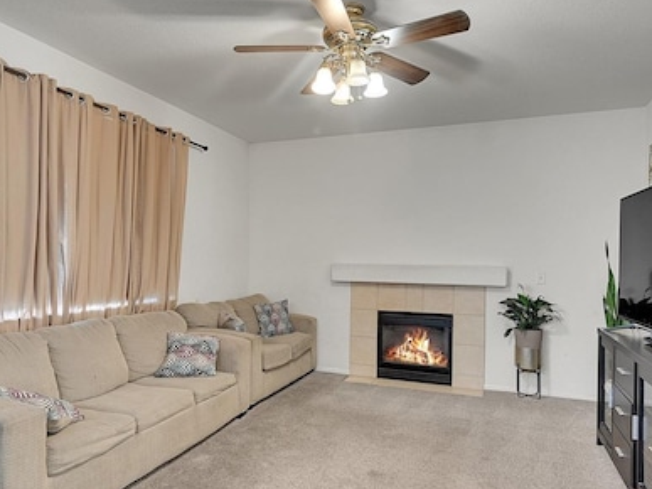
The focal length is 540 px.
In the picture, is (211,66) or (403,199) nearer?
(211,66)

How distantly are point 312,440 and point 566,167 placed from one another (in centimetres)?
350

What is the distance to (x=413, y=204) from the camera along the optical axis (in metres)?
5.76

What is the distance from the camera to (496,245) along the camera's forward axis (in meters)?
5.47

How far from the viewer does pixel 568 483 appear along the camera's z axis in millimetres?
3167

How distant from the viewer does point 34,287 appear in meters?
3.26

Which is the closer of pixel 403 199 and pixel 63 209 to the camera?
pixel 63 209

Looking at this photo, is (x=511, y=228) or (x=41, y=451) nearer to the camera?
(x=41, y=451)

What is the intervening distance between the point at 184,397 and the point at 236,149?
3.43 m

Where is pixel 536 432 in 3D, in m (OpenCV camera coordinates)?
(1.56, 1.41, 4.09)

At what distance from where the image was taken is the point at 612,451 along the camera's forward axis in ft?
11.2

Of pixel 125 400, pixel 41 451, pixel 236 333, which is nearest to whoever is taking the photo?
pixel 41 451

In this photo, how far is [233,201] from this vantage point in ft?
19.8

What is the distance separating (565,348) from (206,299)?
11.5ft

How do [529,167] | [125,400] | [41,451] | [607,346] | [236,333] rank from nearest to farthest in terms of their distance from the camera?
[41,451]
[125,400]
[607,346]
[236,333]
[529,167]

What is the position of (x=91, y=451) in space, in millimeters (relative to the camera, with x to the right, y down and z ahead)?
(-1142, 1005, 2509)

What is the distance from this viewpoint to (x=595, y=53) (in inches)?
146

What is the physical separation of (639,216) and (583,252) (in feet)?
5.99

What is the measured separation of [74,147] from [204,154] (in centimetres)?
194

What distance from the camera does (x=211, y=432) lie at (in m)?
3.69

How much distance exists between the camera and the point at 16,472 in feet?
6.91

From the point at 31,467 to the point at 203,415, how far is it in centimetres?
145

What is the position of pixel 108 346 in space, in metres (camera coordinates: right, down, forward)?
(-1.45, 0.68, 3.47)
